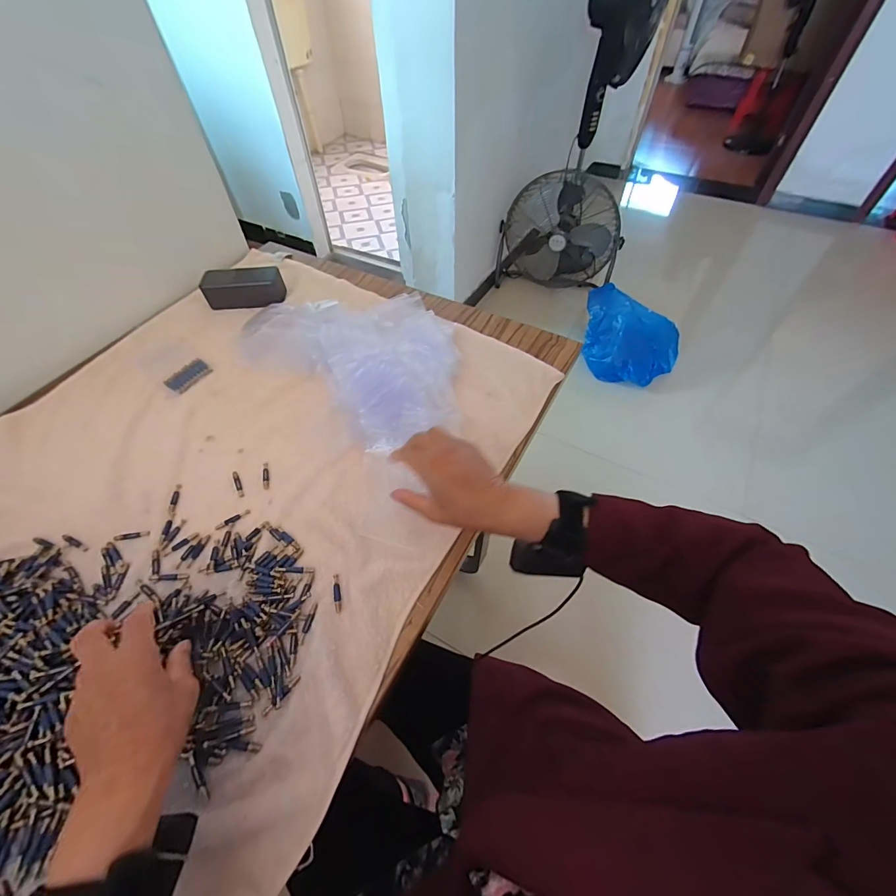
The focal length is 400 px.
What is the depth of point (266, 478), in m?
0.51
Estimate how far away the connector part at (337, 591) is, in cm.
42.2
